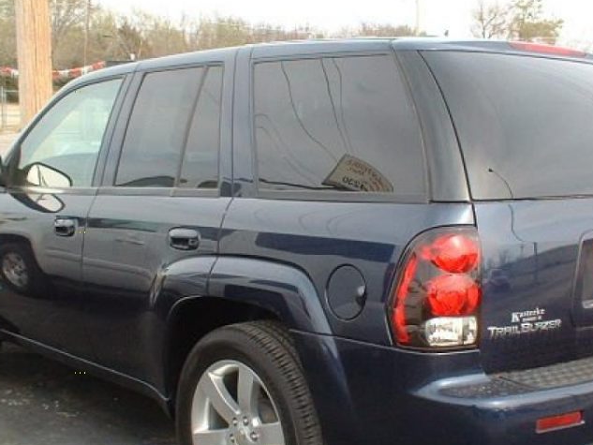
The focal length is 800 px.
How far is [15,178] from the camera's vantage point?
4.41 m

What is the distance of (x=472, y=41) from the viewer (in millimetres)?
2916

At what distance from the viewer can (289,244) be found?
272 centimetres

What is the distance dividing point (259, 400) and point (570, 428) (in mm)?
1086

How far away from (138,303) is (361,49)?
1412 millimetres

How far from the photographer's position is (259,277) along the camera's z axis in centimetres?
278

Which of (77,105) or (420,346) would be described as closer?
(420,346)

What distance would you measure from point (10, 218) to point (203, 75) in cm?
149

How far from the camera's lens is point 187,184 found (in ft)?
10.9

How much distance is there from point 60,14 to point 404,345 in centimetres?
5462

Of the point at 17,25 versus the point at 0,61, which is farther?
the point at 0,61

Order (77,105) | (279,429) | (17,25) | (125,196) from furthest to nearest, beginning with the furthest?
(17,25)
(77,105)
(125,196)
(279,429)

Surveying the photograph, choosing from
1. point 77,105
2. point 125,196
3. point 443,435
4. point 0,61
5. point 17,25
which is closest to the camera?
point 443,435

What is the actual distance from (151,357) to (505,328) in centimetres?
160

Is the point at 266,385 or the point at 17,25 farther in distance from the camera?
the point at 17,25

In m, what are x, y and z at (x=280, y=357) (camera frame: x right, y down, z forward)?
(-0.05, 0.46, 2.73)

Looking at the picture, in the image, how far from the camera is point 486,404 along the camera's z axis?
2.29 meters

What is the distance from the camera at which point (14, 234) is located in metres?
4.21

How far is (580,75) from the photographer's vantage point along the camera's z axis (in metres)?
3.01

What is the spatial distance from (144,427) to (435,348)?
223 centimetres

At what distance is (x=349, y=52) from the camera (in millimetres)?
2878

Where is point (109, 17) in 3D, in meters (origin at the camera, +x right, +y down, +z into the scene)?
(-12.53, -13.74, 54.67)

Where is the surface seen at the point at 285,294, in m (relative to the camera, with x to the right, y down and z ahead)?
(-0.04, 0.24, 2.68)
